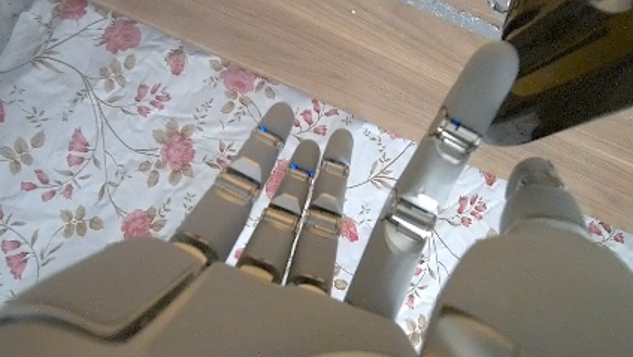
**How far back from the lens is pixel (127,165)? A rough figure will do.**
roughly 57 cm

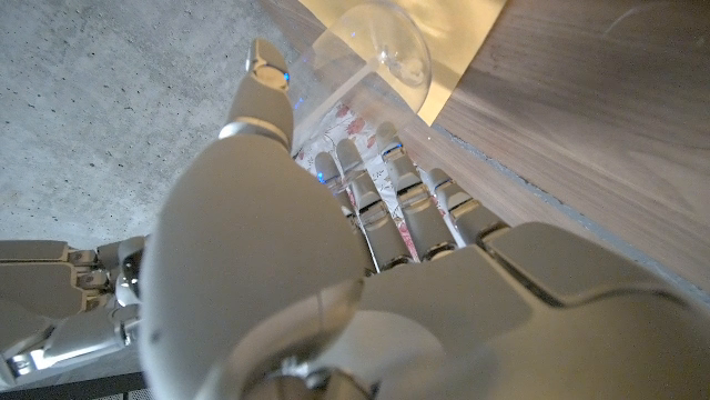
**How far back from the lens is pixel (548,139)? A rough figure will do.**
roughly 16 cm

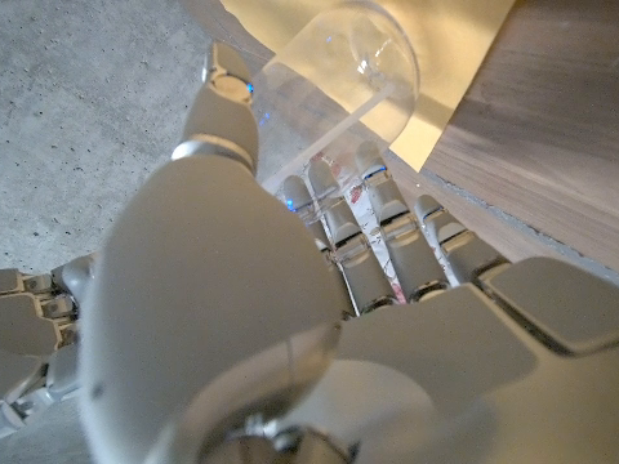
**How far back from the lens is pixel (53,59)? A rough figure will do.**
roughly 58 cm

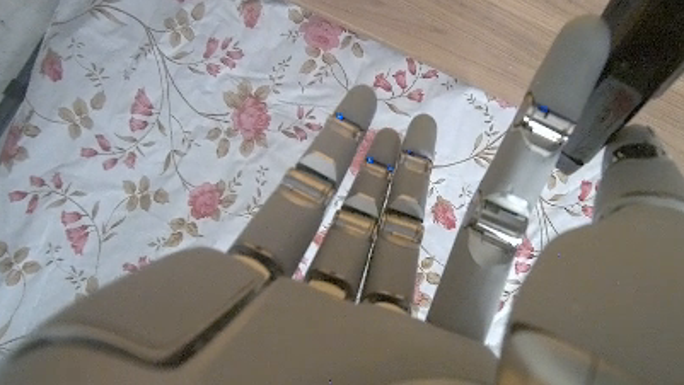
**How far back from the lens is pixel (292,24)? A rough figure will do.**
roughly 61 cm

